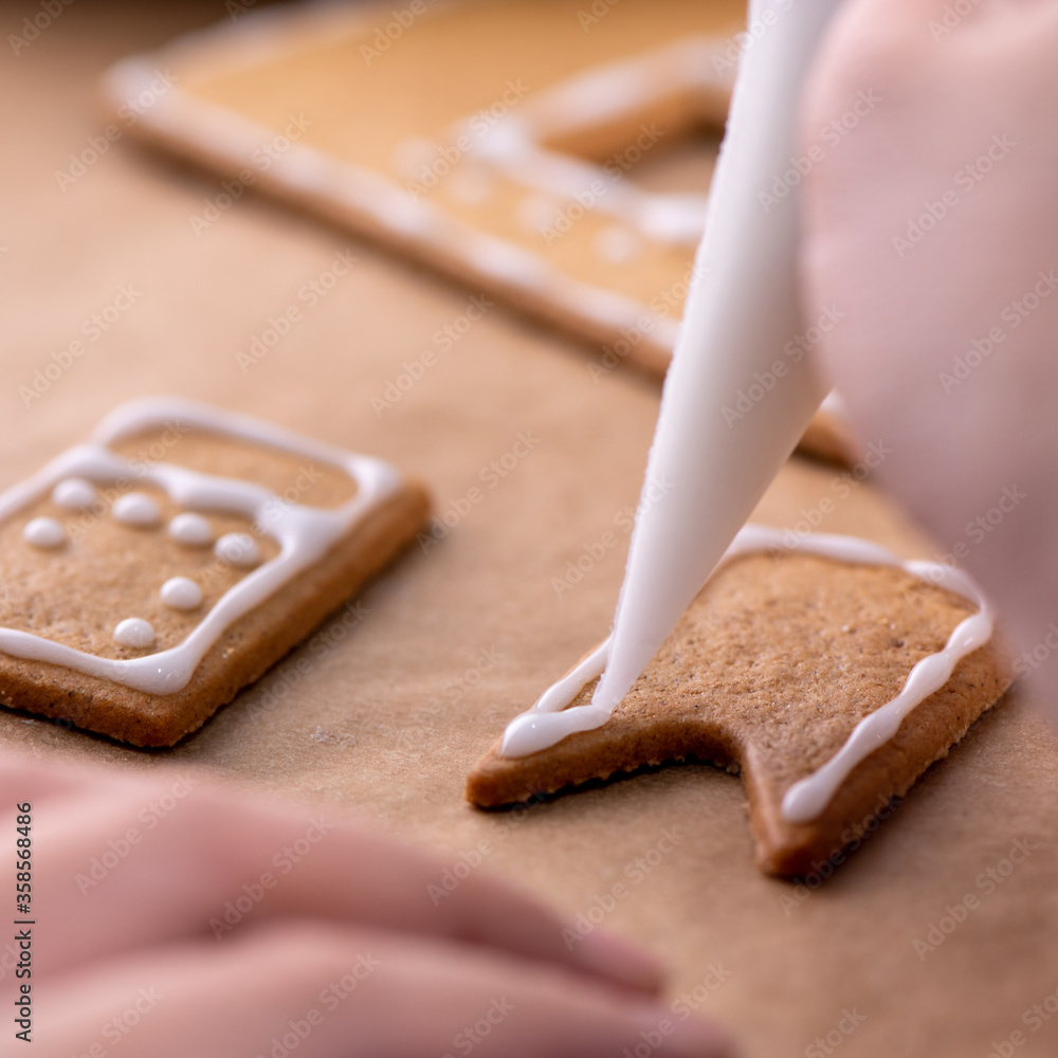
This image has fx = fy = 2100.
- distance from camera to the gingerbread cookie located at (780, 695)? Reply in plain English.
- 228 millimeters or so.
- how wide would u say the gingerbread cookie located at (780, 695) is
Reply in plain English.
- It measures about 37 millimeters.
